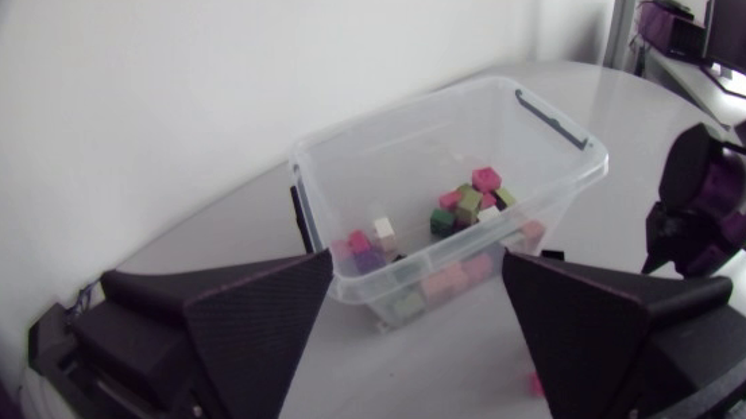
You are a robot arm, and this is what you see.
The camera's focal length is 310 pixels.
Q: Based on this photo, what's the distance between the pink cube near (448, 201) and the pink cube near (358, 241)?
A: 0.135 meters
